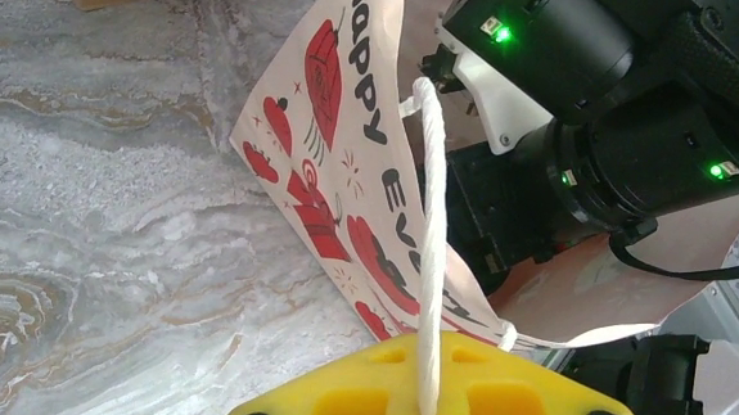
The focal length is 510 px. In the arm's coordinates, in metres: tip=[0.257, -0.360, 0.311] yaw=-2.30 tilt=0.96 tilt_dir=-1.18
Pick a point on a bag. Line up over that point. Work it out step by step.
Bag: at (366, 44)
Going straight down, the gripper lands at: (187, 366)
Offset right in the picture ≈ 0.006 m
Offset up in the picture ≈ 0.099 m
Picture right, in the arm's axes = (cos(yaw), sin(yaw)) = (cos(-2.30), sin(-2.30)) = (-0.666, -0.746)
Picture up, in the arm's axes = (-sin(yaw), cos(yaw)) = (0.746, -0.666)
Move = offset right × picture right + offset up × picture up = 0.006 × (-0.666, -0.746) + 0.099 × (0.746, -0.666) = (0.070, -0.070) m
Goal = tip + move = (0.257, -0.360) + (0.070, -0.070) = (0.327, -0.430) m
Distance to move = √(0.070² + (-0.070)²) = 0.099 m
Lined up before moving (within 0.02 m)? 0.099 ≥ 0.02, so no
